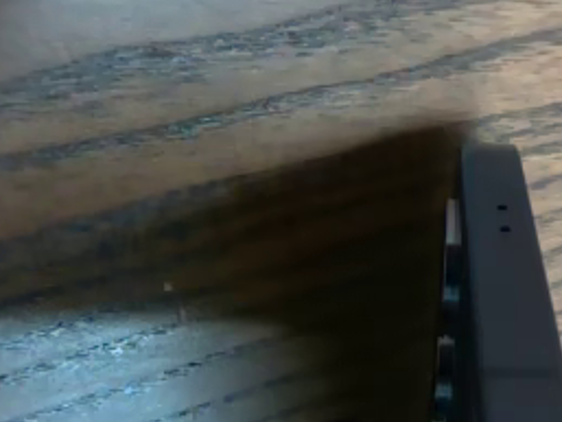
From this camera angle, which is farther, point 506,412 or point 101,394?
point 101,394

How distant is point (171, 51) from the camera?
0.271ft

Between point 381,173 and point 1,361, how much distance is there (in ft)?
0.171

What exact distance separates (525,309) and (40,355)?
0.060m

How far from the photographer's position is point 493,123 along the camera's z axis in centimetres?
10.0

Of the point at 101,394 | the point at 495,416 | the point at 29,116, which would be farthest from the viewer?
the point at 101,394

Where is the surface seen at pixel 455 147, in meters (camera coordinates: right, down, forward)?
(0.025, -0.009, 0.100)

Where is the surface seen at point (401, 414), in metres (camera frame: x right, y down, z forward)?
(0.021, 0.036, 0.124)

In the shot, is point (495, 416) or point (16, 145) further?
point (16, 145)

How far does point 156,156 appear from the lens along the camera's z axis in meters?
0.088

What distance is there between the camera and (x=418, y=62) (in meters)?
0.092

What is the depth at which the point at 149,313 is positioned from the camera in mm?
98

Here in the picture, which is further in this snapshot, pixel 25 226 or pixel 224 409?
pixel 224 409

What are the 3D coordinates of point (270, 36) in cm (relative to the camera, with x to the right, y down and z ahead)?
(-0.1, -2.0, 8.5)

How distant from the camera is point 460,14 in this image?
0.297 ft

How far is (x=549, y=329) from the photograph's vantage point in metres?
0.067

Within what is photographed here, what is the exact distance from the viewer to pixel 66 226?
0.291 feet

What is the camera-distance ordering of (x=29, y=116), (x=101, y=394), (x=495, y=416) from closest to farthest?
(x=495, y=416), (x=29, y=116), (x=101, y=394)

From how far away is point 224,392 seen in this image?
0.109 meters

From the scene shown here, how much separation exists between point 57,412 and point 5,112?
4.2 centimetres

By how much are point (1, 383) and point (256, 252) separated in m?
0.034

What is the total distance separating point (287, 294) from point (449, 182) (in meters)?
0.028

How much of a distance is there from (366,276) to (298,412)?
0.026 meters
